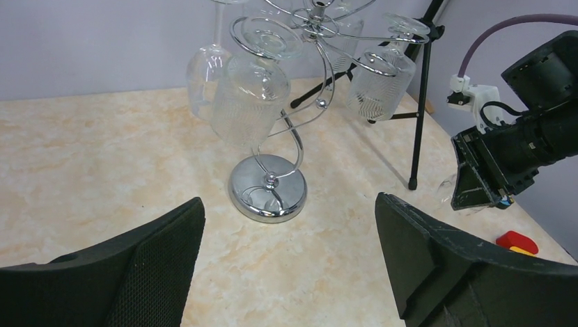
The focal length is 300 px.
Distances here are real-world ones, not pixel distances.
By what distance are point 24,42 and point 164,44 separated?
0.743 feet

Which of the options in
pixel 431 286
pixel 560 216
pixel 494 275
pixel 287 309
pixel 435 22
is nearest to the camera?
pixel 494 275

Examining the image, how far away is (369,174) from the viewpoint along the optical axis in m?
0.657

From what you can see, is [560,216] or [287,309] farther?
[560,216]

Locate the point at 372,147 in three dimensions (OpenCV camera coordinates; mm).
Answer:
(201, -39, 720)

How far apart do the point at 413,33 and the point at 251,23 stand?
7.09 inches

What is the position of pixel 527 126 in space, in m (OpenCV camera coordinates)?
(0.269, -0.042, 0.331)

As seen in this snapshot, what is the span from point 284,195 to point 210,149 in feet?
0.589

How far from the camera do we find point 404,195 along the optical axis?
638 millimetres

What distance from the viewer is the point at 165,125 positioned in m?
0.620

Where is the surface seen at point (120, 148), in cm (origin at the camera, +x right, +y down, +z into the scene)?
(-31.2, -2.8, 55.9)

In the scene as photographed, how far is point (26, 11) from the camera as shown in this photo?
490mm

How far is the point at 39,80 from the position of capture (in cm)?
57.4

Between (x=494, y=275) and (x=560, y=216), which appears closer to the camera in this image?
(x=494, y=275)

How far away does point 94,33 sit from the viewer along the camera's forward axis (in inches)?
21.87

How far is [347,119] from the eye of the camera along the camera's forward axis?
0.771 m

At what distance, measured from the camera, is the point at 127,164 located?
540 millimetres

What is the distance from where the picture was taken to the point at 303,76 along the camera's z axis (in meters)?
0.848

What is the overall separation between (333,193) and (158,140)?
36.0cm

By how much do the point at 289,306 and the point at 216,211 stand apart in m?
0.195

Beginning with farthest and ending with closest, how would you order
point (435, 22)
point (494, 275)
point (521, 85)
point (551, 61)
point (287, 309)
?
point (435, 22) > point (287, 309) > point (521, 85) > point (551, 61) > point (494, 275)

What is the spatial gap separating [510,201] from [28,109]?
102.5 cm
